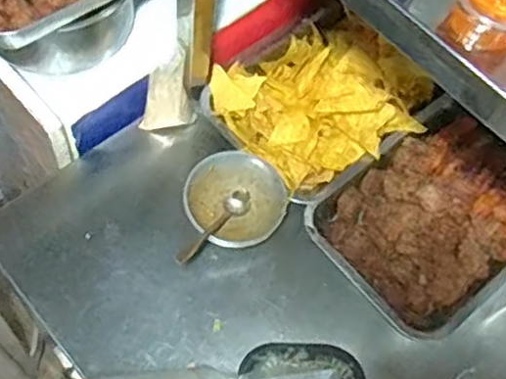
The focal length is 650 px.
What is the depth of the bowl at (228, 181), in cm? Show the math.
Edges: (182, 200), (289, 200)
Actual span ≈ 12.6 cm
Span in the image = 289 - 182 = 107 px
Distance = focal length · actual span / span in the image = 650 · 12.6 / 107 = 76.5 cm
